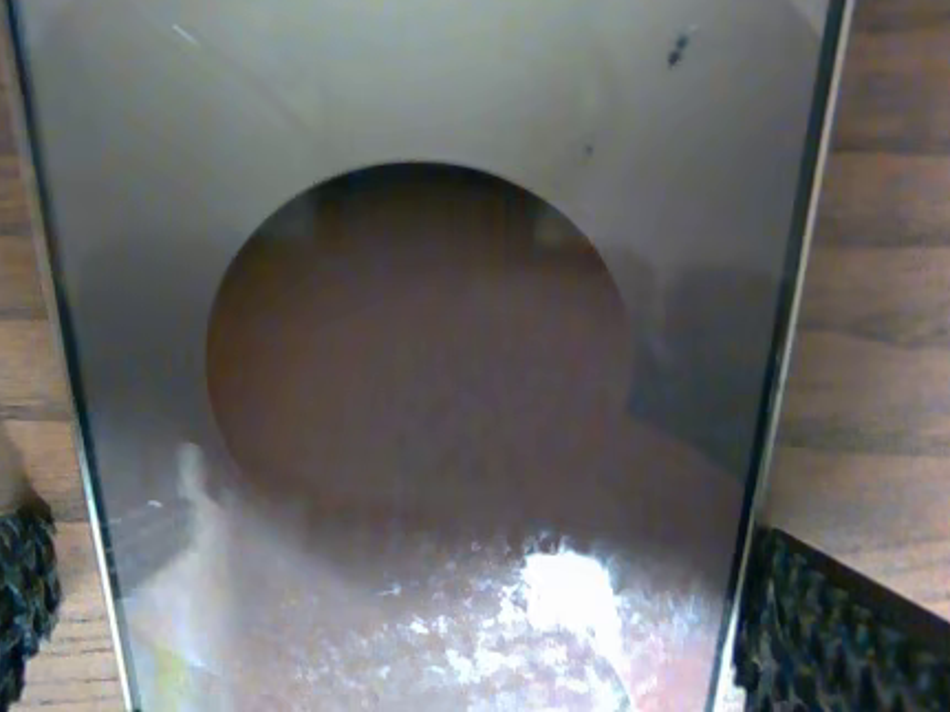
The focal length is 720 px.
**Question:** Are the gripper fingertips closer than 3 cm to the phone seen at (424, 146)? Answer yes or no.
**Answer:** No.

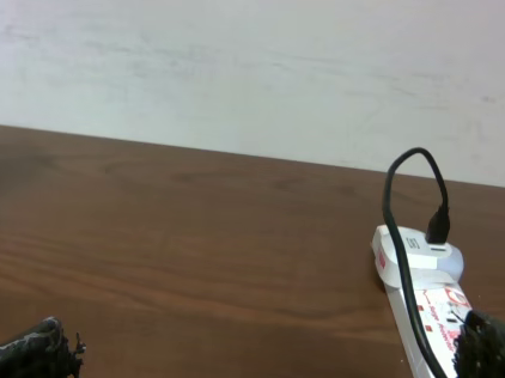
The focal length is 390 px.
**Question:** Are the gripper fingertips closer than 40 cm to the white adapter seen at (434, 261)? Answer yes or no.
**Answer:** Yes.

